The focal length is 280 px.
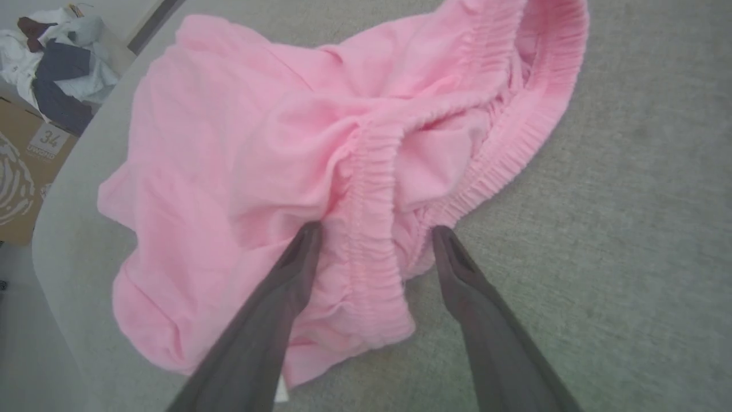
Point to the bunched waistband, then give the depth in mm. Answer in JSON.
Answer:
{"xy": [366, 228], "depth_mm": 90}

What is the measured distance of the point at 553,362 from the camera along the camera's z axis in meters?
0.088

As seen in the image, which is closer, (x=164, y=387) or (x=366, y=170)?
(x=366, y=170)

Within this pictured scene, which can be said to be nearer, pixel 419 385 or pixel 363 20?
pixel 419 385

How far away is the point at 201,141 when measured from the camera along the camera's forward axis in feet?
0.499

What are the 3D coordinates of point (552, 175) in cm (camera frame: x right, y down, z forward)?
(7.3, -1.1, 10.9)

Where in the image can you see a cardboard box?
(22, 159)

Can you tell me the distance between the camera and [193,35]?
0.159 m

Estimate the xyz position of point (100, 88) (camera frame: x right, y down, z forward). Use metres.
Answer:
(-1.047, -0.457, 1.076)

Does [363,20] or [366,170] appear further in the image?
[363,20]

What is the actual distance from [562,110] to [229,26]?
0.566 ft

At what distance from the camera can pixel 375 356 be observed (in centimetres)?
11.1

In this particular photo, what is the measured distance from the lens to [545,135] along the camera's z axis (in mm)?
106

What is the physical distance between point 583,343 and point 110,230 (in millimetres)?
316

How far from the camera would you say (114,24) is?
55.06 inches

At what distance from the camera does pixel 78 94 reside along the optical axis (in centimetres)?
105.5

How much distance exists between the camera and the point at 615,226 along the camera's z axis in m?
0.095

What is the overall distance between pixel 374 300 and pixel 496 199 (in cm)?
6.3

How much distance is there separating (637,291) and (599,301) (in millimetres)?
12
